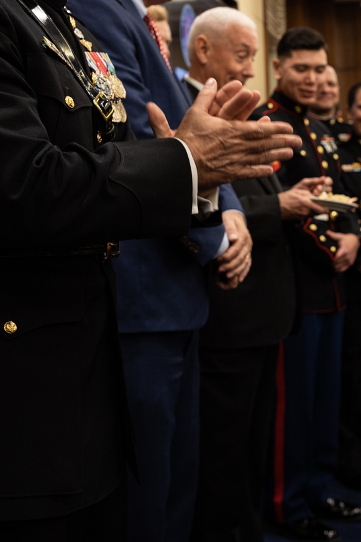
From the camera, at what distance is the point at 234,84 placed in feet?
3.47

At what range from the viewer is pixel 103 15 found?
58.1 inches

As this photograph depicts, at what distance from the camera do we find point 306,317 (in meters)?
2.54

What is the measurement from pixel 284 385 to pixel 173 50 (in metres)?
2.19

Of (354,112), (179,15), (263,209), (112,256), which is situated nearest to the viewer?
(112,256)

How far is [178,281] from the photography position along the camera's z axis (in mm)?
1481

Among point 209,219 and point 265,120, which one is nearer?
point 265,120

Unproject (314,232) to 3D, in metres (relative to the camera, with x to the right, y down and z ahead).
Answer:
(0.43, -0.13, 2.54)

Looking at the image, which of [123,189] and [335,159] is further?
[335,159]

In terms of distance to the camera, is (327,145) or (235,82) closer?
(235,82)

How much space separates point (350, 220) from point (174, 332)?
146cm

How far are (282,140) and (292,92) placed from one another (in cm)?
160

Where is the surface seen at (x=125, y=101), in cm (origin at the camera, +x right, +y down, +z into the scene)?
(-10, -31, 144)

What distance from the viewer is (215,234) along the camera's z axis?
1.49m

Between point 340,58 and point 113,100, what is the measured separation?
779 centimetres

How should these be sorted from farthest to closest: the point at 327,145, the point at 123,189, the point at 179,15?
the point at 179,15 > the point at 327,145 > the point at 123,189

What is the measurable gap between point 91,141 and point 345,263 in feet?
5.58

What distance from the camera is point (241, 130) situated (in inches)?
40.6

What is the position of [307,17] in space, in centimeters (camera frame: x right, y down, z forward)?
(131, -262, 797)

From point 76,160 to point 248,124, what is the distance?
25cm

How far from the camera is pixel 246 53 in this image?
2.24 metres

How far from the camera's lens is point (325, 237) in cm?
257

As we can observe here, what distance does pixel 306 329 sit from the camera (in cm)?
253
